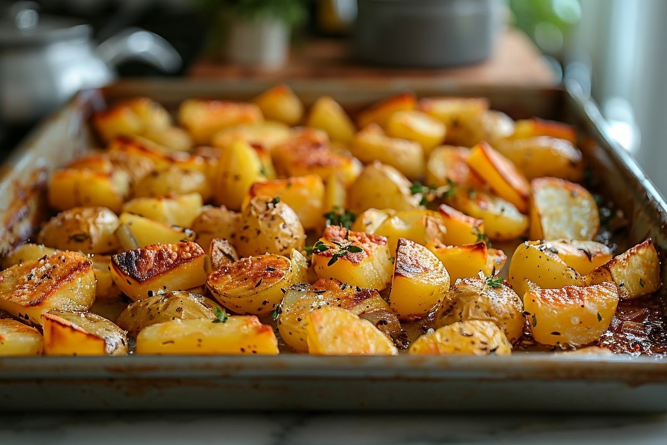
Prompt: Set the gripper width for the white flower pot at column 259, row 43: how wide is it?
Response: approx. 0.09 meters

